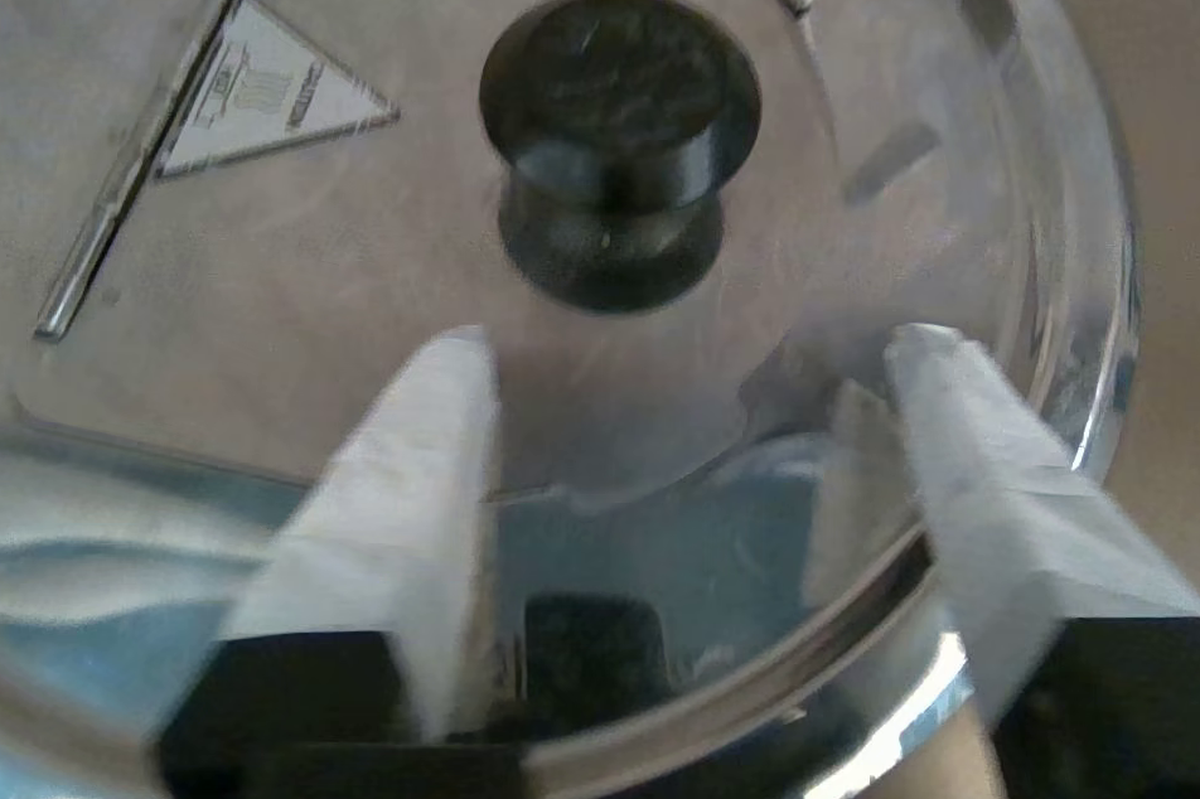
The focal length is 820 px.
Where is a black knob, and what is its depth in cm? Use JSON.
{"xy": [618, 81], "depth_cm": 13.1}
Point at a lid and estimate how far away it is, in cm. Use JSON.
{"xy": [209, 163], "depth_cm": 15.1}
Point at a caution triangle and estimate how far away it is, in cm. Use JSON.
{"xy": [276, 100], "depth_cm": 15.7}
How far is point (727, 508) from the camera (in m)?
0.104
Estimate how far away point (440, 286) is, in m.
0.146
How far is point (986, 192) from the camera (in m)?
0.159
